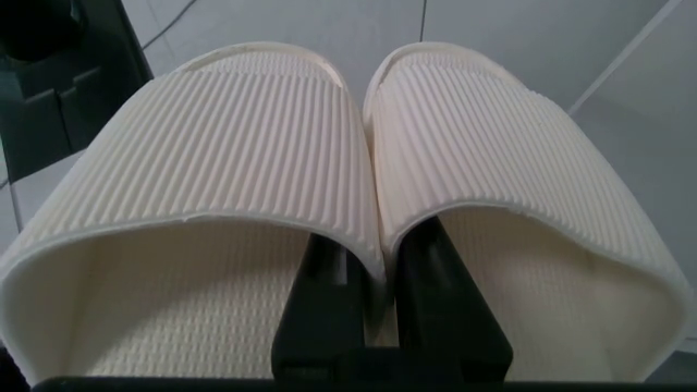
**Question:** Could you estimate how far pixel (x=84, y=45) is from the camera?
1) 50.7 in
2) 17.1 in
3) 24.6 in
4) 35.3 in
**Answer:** 3

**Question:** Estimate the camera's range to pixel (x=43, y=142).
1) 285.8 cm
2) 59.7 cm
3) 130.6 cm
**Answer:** 2

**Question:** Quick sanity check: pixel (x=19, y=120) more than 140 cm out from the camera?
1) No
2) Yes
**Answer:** 1

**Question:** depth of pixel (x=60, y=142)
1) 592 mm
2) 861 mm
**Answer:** 1

